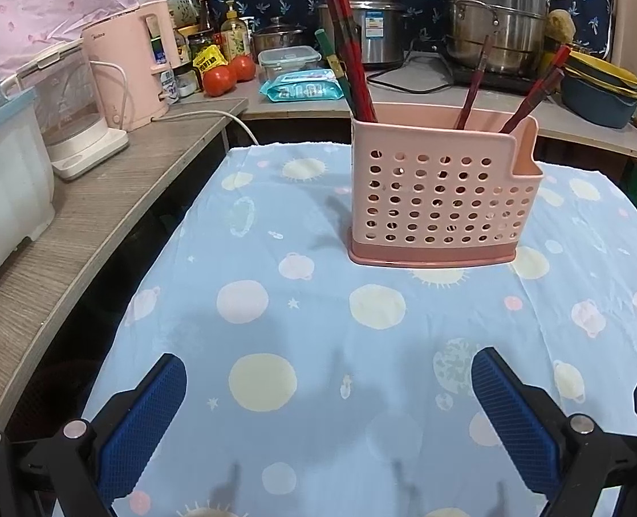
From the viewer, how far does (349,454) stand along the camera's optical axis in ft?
0.699

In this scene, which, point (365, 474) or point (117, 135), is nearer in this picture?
point (365, 474)

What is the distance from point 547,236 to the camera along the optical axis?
1.171 feet

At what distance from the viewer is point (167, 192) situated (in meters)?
0.485

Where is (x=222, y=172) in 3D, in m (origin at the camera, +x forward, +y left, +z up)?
(0.493, 0.142, 0.126)

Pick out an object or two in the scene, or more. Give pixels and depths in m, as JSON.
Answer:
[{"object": "pink perforated utensil holder", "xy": [442, 194], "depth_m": 0.283}, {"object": "pink kettle", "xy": [132, 62], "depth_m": 0.512}, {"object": "wooden counter", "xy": [39, 279], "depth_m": 0.291}, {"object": "blue planet-print tablecloth", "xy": [325, 336], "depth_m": 0.284}]

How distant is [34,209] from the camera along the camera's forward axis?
325 mm

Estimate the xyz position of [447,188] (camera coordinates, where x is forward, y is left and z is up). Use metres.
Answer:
(0.278, -0.109, 0.059)

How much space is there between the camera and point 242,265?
34.8cm

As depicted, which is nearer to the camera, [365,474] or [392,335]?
[365,474]

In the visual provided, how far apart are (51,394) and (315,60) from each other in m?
0.895

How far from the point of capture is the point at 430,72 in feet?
2.707

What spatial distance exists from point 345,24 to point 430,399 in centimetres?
27.8

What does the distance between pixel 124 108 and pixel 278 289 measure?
0.510 metres

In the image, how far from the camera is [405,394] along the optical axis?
0.242m

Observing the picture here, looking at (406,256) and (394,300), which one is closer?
(394,300)

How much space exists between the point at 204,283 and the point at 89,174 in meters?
0.325

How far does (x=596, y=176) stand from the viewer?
0.465m
